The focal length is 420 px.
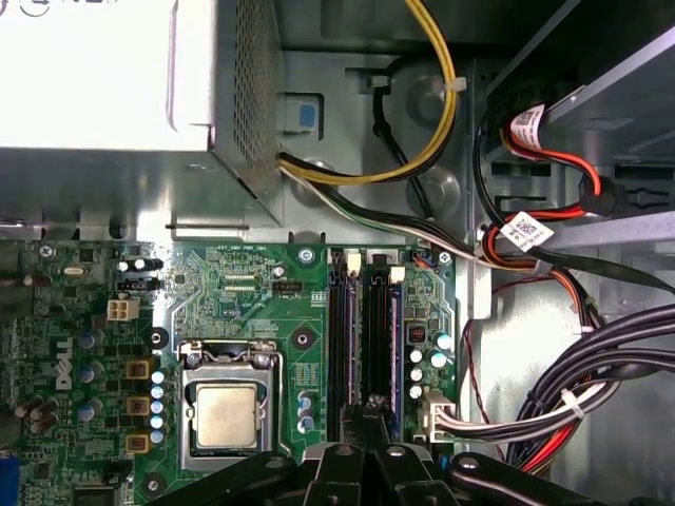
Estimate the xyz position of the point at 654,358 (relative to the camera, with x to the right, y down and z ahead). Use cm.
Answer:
(11.6, 3.7, 15.1)

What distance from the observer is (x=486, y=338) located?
9.35 inches

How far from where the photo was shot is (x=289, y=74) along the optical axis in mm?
231

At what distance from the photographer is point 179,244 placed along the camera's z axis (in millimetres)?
216

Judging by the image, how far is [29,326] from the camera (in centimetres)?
21.2

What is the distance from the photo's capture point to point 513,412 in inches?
9.35

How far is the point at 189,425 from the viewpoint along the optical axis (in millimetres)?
208

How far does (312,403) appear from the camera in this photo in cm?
21.6

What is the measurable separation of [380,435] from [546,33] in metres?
0.167

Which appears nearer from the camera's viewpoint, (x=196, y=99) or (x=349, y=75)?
(x=196, y=99)

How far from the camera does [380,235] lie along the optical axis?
0.228 m

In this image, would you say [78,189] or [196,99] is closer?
[196,99]

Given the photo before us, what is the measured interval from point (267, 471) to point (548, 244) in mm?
122

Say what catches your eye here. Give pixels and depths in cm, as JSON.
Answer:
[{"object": "green motherboard", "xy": [252, 307], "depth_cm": 21.7}, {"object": "silver processor", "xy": [226, 415], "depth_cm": 20.9}]

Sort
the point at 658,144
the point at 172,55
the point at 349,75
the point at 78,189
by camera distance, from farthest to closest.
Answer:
the point at 349,75, the point at 658,144, the point at 78,189, the point at 172,55

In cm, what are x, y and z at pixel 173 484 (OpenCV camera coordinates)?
(-8.4, 11.6, 21.3)

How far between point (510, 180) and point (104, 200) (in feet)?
0.648

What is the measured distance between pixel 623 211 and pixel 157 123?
0.494 ft
